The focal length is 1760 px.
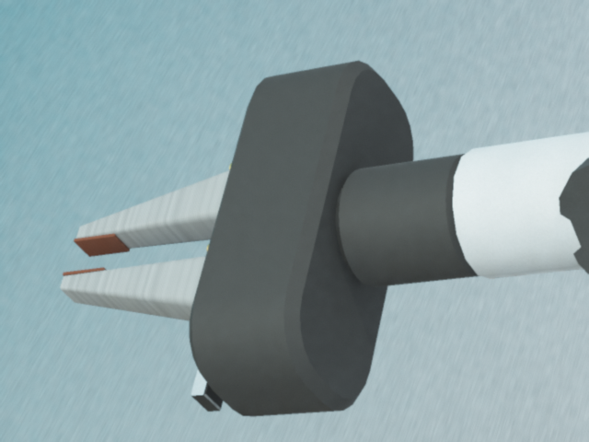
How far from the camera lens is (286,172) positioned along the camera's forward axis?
590mm

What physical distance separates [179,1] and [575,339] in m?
0.86

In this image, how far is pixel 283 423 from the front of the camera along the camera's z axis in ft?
6.94

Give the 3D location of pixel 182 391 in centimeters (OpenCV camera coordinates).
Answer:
(-13.7, 20.8, 214.9)

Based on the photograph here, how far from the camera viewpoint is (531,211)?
0.54 m

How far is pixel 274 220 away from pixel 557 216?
0.10 m

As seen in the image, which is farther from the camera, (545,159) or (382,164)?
(382,164)

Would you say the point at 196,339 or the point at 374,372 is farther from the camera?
the point at 374,372

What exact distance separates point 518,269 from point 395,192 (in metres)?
0.05

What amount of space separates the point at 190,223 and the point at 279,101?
0.06 metres

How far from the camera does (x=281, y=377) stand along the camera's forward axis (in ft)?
1.85

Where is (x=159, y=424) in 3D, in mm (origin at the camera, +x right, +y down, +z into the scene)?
(-162, 245, 2112)

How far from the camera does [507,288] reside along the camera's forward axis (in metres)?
2.28

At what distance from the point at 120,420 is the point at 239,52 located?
708 mm

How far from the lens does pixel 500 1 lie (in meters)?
2.71

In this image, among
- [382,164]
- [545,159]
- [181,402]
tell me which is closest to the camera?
[545,159]

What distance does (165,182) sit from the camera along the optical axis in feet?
7.91

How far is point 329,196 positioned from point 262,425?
155.3cm

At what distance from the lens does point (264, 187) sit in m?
0.59

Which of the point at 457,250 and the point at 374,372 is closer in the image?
the point at 457,250

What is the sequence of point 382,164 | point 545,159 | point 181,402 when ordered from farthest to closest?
point 181,402, point 382,164, point 545,159

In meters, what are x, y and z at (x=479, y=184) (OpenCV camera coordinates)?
(0.058, -0.011, 0.554)

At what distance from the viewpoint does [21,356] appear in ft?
7.17
